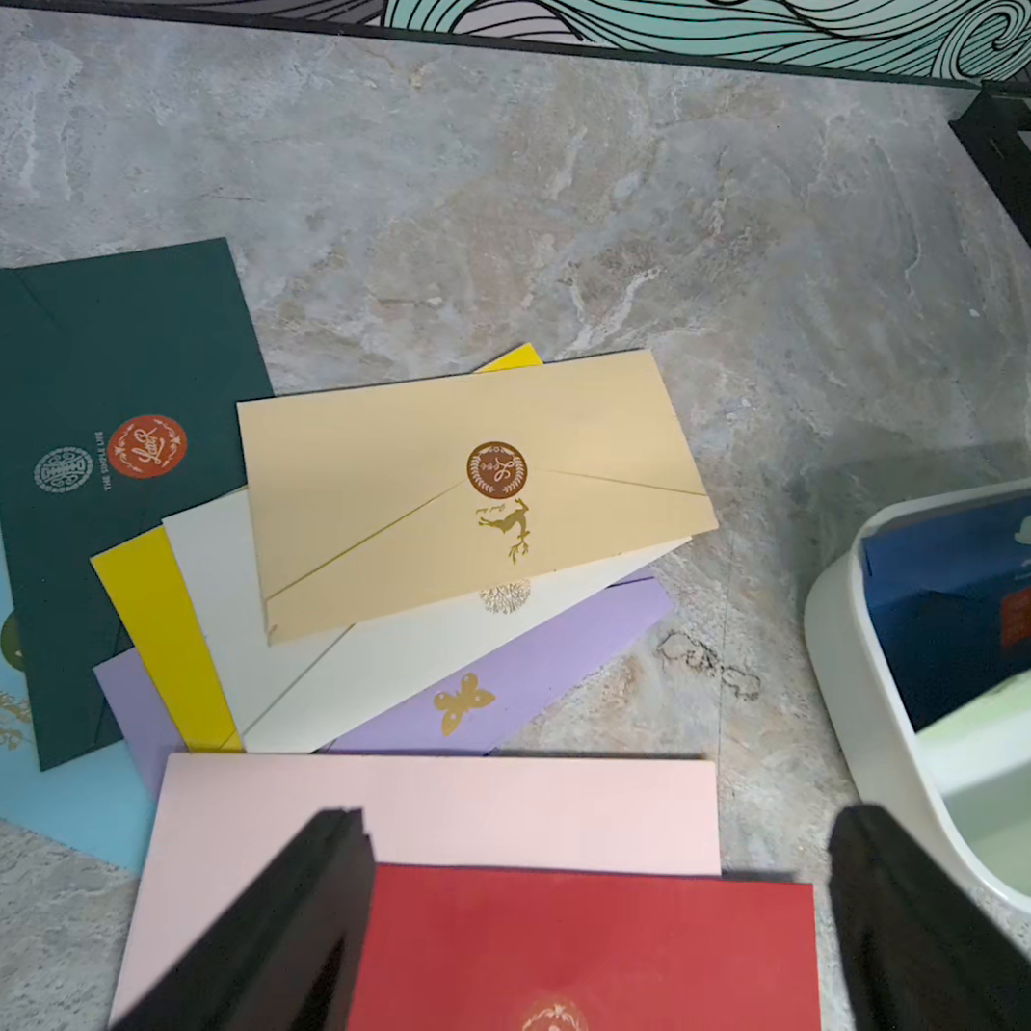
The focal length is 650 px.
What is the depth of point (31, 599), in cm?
25.4
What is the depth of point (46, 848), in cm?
23.2
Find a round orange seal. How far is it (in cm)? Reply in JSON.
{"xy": [145, 450], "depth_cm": 28.9}
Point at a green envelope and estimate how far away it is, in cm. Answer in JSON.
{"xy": [114, 342], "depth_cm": 30.6}
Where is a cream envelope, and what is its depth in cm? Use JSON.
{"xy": [429, 490], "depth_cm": 31.7}
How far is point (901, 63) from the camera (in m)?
0.658
